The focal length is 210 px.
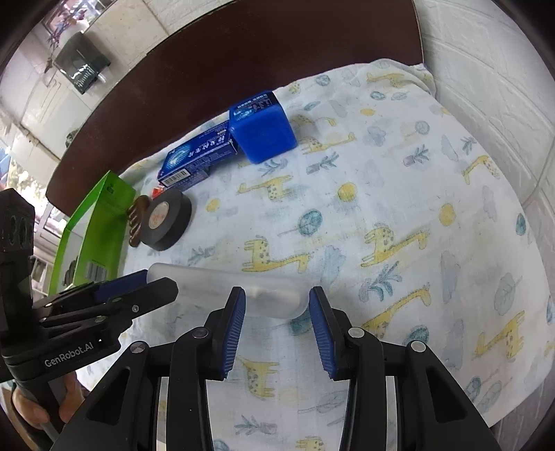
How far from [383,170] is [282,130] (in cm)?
9.9

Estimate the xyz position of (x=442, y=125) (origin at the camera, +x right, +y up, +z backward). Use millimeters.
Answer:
(172, 116, -148)

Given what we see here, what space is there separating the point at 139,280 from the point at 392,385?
0.671ft

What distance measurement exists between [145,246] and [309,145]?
8.94 inches

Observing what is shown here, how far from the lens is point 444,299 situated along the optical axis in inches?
3.91

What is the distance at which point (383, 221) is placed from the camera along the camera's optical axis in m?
0.139

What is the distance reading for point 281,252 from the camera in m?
0.161

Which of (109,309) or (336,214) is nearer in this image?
(109,309)

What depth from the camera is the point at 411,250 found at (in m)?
0.122

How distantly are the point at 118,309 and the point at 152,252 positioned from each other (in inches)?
5.76

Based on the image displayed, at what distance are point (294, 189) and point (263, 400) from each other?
0.167 meters

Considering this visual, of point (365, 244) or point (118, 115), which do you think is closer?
point (365, 244)

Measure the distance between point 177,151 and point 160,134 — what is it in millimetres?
84

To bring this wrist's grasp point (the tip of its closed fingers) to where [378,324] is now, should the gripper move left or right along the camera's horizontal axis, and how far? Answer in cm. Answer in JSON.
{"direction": "right", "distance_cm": 6.1}

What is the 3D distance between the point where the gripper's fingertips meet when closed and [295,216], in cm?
6.8

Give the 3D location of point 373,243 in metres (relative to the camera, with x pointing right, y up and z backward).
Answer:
(0.066, -0.004, -0.135)

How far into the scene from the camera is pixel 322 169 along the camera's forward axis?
180 millimetres

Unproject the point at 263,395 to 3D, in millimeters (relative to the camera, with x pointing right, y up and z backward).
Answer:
(-9, -107, -116)

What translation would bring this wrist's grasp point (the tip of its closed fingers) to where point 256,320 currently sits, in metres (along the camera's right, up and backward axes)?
(-0.015, -0.022, -0.014)

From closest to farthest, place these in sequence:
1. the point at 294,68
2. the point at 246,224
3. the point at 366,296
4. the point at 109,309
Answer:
the point at 109,309
the point at 366,296
the point at 246,224
the point at 294,68

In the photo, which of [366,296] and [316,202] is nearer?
[366,296]

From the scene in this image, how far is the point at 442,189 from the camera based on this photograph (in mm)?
127

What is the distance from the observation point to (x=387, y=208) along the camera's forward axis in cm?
14.1

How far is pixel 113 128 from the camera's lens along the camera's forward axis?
0.238 meters

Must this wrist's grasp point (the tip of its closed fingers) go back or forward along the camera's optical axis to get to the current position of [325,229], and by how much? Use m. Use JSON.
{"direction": "forward", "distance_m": 0.025}

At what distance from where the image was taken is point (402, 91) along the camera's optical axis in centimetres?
18.8

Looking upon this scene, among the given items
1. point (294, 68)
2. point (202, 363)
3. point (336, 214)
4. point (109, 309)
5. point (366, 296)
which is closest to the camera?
point (202, 363)
